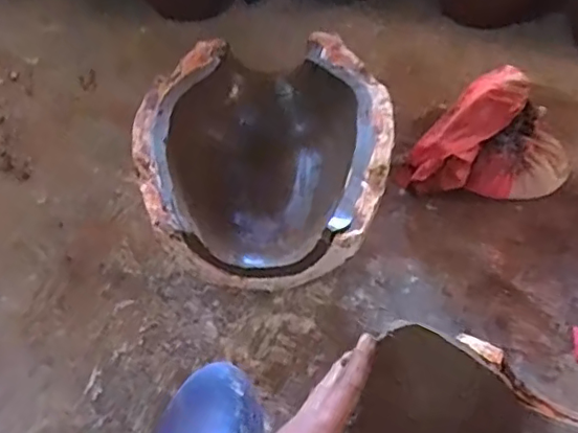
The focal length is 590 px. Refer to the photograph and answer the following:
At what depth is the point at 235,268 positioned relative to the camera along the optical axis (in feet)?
2.15

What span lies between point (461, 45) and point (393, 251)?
46.4 cm

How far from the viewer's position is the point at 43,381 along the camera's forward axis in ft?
2.07

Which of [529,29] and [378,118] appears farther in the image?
[529,29]

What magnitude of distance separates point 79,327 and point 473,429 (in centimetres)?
43.6

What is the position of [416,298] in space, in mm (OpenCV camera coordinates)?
(152, 98, 707)

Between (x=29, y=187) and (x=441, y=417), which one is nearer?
(x=441, y=417)

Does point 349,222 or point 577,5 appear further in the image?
point 577,5

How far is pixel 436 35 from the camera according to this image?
3.423ft

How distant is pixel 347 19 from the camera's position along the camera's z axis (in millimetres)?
1056

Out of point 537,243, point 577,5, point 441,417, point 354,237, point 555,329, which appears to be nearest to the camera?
point 441,417

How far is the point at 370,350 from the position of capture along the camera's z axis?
441mm

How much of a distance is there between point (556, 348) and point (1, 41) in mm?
989

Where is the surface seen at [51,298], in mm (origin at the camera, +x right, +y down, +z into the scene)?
(-279, 97, 697)

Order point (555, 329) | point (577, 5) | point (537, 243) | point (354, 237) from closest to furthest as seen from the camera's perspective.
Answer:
point (354, 237) < point (555, 329) < point (537, 243) < point (577, 5)

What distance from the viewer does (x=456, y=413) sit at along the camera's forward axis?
0.51 meters

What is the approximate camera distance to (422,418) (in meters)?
0.51

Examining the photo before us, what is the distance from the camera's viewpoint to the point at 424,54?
1002 mm

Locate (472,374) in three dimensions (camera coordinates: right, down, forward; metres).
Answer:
(0.158, 0.136, 0.510)

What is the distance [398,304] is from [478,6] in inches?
24.41

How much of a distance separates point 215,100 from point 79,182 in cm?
22.0

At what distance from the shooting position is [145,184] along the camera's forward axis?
62.9cm

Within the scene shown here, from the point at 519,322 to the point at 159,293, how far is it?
42.4cm
